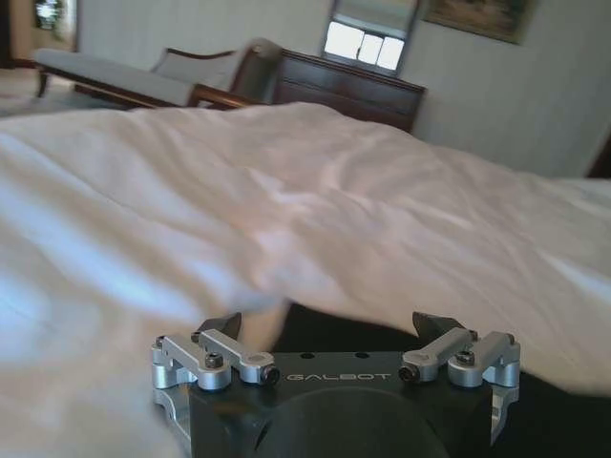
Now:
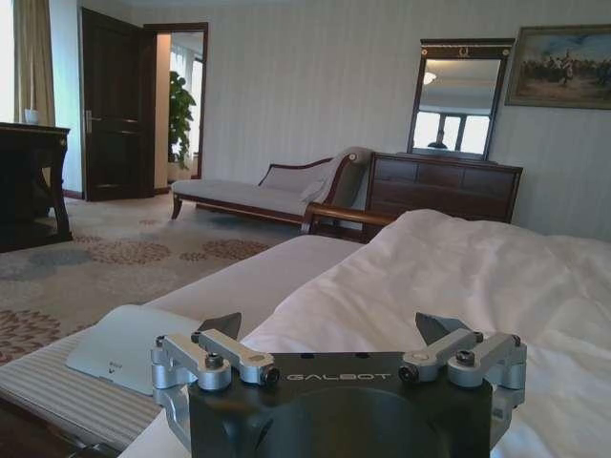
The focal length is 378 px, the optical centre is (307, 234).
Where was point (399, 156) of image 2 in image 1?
[309, 58]
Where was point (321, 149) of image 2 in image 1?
[226, 42]
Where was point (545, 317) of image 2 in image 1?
[402, 187]
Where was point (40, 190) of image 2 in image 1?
out of view
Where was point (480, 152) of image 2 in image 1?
[392, 68]
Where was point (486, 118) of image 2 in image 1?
[402, 32]
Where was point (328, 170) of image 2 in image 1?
[231, 63]
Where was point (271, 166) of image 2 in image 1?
[167, 51]
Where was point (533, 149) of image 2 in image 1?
[440, 72]
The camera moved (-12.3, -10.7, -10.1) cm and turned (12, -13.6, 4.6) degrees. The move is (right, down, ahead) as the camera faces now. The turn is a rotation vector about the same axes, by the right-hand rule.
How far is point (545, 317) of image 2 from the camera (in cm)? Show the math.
Same point in image 1: (402, 187)
Lens distortion: small
With the camera's turn undone = (402, 187) rotated by (-12, 13.6, -4.6) degrees = (503, 254)
Parallax in y = 254 - 317 = -63 px
Pixels from centre = 254 - 234 = 20 px
Depth = (focal length * move down - pixels from centre * move ahead) / parallax = (378 * (-10.7) - 20 * (-10.1)) / (-63) = (-4044.6 - (-202)) / (-63) = -3842.6 / (-63) = 61.0 cm
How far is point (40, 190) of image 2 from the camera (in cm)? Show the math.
Same point in image 1: out of view, so can't triangulate
Depth: about 269.0 cm
